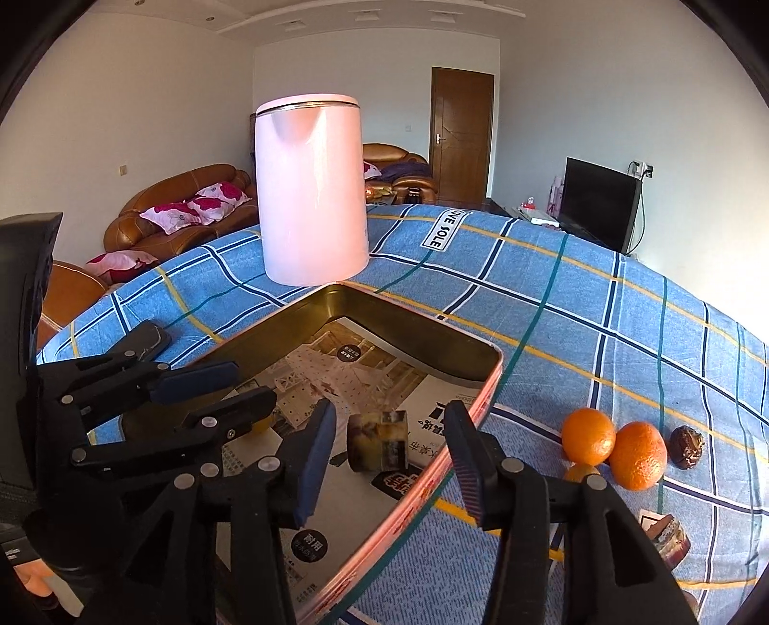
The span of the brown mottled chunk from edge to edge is 3.1 centimetres.
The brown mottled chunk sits 13.8 centimetres from the camera.
